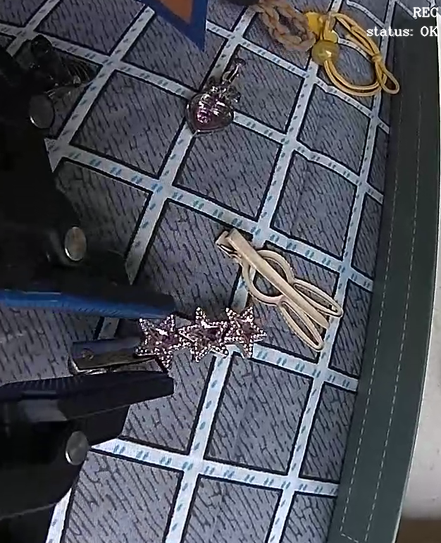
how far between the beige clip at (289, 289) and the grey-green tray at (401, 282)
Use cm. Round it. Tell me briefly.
Best guess: 5 centimeters.

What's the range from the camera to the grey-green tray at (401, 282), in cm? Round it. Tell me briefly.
16 centimeters from the camera.

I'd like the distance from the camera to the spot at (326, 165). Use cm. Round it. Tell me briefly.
Roughly 18 centimeters.

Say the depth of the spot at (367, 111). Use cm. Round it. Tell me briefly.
The spot at (367, 111) sits about 20 centimeters away.

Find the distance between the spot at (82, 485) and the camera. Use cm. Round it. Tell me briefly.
The depth is 12 centimeters.

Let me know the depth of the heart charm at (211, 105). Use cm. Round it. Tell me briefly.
16 centimeters.

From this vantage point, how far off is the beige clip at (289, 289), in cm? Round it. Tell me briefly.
16 centimeters from the camera.

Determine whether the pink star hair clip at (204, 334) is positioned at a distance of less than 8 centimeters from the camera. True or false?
false

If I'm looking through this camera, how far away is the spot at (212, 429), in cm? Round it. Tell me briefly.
Looks like 14 centimeters.

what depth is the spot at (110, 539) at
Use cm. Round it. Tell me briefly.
Maybe 12 centimeters.

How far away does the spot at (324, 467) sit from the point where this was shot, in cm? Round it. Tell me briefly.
Its depth is about 15 centimeters.

